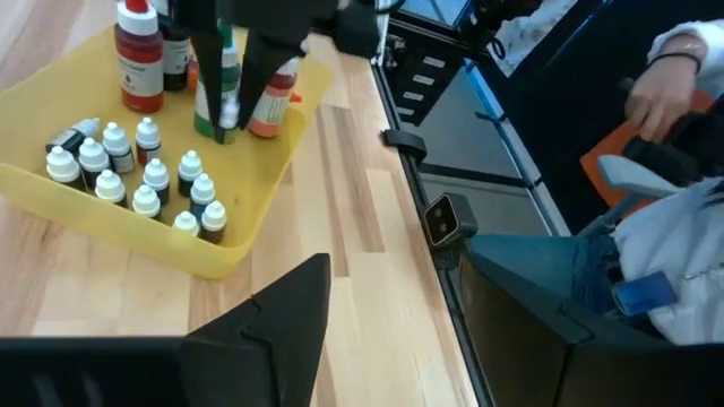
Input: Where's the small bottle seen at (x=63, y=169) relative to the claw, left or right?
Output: left
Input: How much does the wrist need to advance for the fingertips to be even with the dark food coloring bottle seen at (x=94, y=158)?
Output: 16 cm
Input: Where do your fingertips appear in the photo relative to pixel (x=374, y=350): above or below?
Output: above
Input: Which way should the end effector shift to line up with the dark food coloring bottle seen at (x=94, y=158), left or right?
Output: left
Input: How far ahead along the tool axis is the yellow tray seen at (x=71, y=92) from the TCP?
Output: 21 cm
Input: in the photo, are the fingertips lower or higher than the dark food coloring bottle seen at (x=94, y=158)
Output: lower
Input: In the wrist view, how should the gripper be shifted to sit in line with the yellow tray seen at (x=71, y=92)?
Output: left by 25 cm; up by 4 cm
